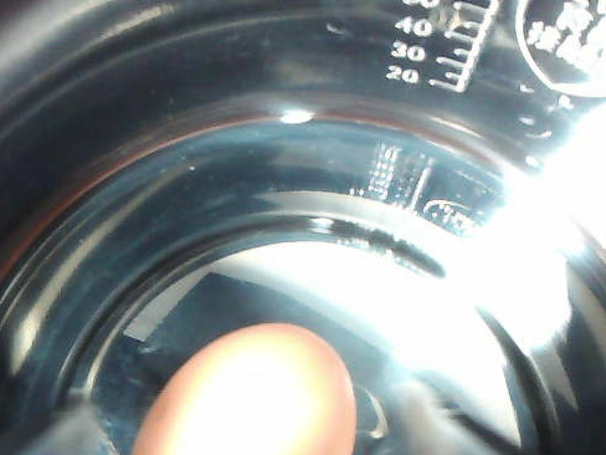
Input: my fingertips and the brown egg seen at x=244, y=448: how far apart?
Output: about 0.03 meters
